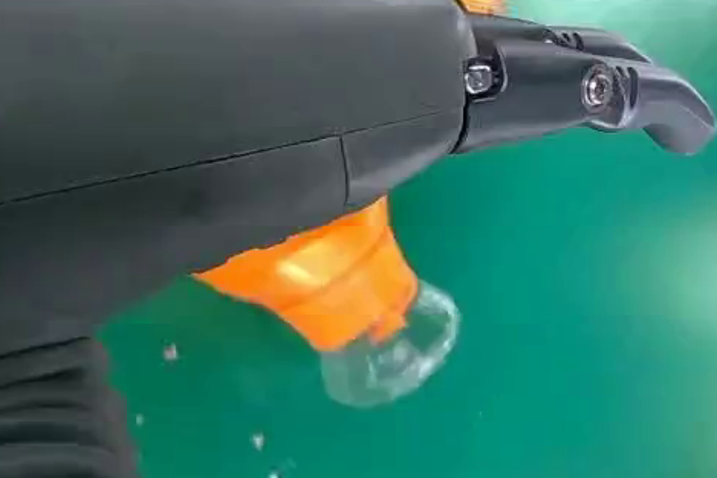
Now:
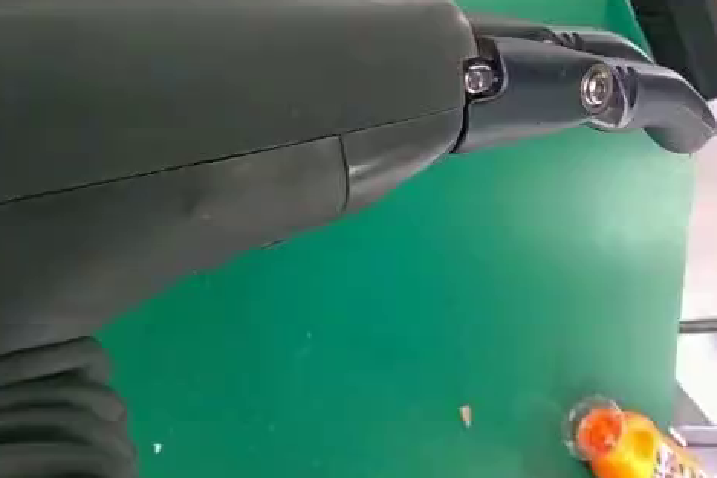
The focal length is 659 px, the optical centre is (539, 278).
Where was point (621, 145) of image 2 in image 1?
out of view
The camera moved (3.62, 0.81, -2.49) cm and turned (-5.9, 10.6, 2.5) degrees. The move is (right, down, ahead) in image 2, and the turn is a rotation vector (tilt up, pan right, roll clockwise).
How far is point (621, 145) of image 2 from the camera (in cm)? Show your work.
In image 1: out of view, so can't triangulate
Depth by eye ≈ 89.2 cm
